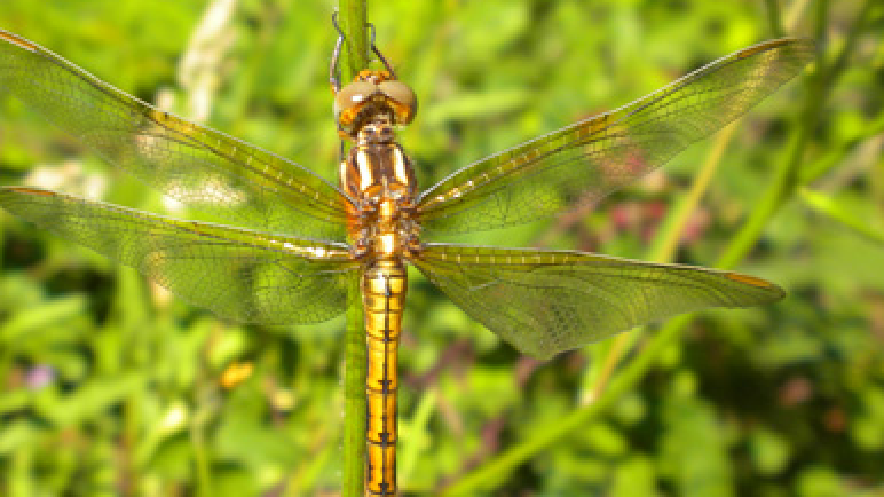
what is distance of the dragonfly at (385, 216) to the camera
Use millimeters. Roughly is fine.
The estimated depth of the dragonfly at (385, 216) from the camera is 103 millimeters.
